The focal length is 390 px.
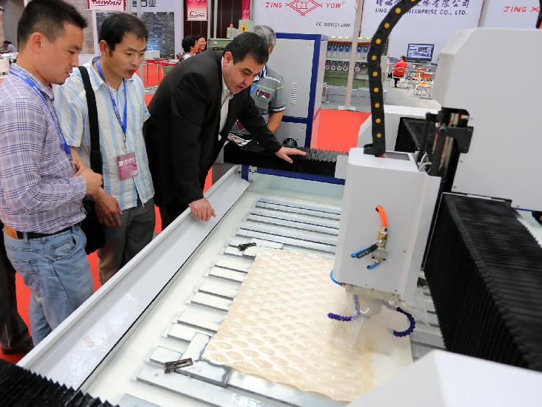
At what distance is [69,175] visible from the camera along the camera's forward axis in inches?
50.8

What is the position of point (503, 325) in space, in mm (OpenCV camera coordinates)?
(349, 183, 600)

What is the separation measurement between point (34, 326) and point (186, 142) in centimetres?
95

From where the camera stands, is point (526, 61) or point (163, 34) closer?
point (526, 61)

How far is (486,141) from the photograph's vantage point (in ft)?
3.13

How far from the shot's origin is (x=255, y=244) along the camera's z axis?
1725mm

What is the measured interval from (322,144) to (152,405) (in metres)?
5.09

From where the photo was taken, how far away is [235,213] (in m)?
2.02

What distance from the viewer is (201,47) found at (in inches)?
243

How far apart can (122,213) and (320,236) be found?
0.94m

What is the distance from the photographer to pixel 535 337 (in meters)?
0.56

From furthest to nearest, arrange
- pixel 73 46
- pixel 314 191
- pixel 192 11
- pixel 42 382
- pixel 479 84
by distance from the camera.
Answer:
pixel 192 11, pixel 314 191, pixel 73 46, pixel 479 84, pixel 42 382

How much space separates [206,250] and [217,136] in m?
0.74

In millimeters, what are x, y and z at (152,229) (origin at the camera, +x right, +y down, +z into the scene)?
(-627, 138, 2064)

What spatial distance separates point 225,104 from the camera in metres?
2.10

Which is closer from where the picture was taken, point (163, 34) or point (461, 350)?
point (461, 350)

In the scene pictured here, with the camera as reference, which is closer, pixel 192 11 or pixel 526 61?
pixel 526 61

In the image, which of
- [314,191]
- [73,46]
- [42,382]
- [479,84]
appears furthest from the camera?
[314,191]

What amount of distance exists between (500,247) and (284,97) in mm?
2476

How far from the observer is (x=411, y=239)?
1.09 meters

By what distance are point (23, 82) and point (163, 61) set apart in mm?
8845

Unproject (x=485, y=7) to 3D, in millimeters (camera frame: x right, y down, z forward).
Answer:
(4665, -4274, 8668)

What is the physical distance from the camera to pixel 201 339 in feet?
3.82
